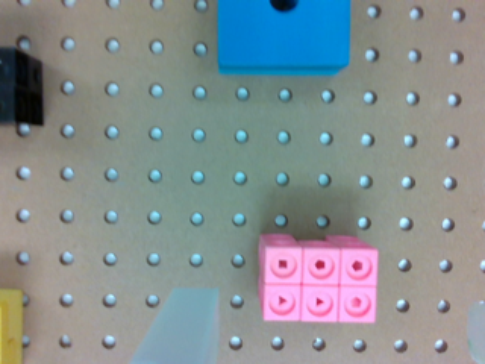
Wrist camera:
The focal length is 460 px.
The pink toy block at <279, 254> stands 0.042 m high.
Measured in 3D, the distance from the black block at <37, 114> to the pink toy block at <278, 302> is 0.169 m.
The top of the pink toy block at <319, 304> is 0.041 m above the work surface.
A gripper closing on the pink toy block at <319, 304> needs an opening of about 0.019 m.
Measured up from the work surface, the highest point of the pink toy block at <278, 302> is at 0.042 m.
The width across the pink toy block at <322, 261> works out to 0.019 m.
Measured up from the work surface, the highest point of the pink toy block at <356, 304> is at 0.041 m.
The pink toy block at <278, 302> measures 0.020 m across.
